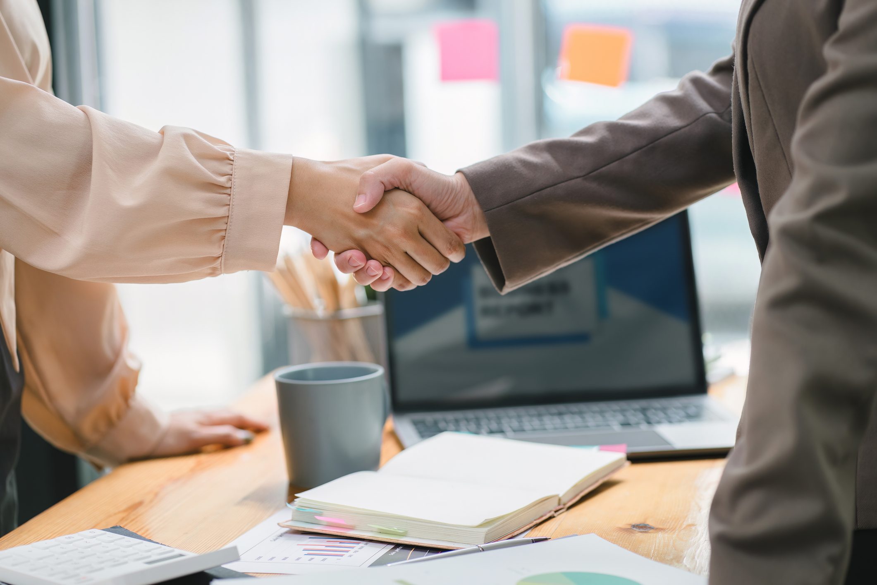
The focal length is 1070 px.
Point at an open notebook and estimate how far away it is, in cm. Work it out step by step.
Position in the image: (455, 490)
Edge pixels: (281, 524), (626, 461)
Span in pixels = √((626 − 281)² + (524 − 461)²) = 351 px
Actual span ≈ 24.6 cm
Depth = focal length × actual span / span in pixels = 1070 × 24.6 / 351 = 75.0 cm
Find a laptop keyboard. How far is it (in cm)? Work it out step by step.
Position in the image: (564, 417)
Edge pixels: (414, 425), (711, 411)
Span in pixels = √((711 − 414)² + (425 − 411)²) = 297 px
Actual span ≈ 27.7 cm
Depth = focal length × actual span / span in pixels = 1070 × 27.7 / 297 = 99.8 cm
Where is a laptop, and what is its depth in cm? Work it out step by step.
Position in the image: (563, 354)
Edge pixels: (389, 357), (700, 352)
Span in pixels = √((700 − 389)² + (357 − 352)²) = 311 px
Actual span ≈ 30.9 cm
Depth = focal length × actual span / span in pixels = 1070 × 30.9 / 311 = 106.3 cm
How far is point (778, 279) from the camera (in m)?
0.568
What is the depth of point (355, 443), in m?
0.830
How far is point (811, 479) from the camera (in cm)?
54.7
